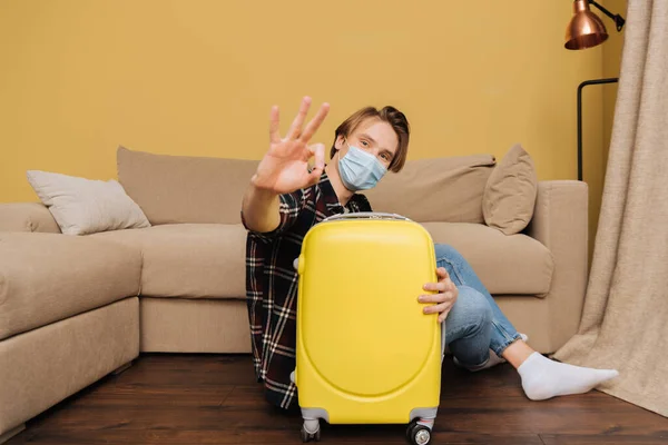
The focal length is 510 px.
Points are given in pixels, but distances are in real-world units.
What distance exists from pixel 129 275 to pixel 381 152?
0.90 metres

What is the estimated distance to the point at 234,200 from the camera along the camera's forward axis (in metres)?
2.29

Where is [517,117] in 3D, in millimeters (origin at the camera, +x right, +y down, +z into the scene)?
(959, -551, 2666)

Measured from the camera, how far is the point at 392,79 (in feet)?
8.79

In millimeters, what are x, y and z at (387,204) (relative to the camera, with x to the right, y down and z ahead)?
(234, -80, 2209)

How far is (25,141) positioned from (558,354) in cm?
278

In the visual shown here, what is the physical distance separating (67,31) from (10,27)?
1.03 ft

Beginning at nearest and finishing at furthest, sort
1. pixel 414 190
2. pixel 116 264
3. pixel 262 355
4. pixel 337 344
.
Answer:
pixel 337 344 → pixel 262 355 → pixel 116 264 → pixel 414 190

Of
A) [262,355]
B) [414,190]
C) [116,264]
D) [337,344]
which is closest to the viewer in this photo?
[337,344]

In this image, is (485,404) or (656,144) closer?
(485,404)

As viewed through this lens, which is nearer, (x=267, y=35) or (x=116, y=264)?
(x=116, y=264)

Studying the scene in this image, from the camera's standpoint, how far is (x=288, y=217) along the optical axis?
1.06 meters

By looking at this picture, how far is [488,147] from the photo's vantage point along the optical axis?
2.68m

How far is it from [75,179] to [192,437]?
1323 millimetres

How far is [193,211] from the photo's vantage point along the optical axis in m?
2.28

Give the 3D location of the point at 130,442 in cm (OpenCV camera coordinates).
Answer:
(-45, 49, 114)

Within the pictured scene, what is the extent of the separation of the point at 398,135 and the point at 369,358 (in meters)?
0.61

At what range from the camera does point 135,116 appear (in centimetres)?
272

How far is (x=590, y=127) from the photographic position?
271 cm

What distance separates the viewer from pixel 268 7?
2670 mm

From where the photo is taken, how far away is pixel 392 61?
268 centimetres

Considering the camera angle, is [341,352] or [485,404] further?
[485,404]

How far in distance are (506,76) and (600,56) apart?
53 centimetres
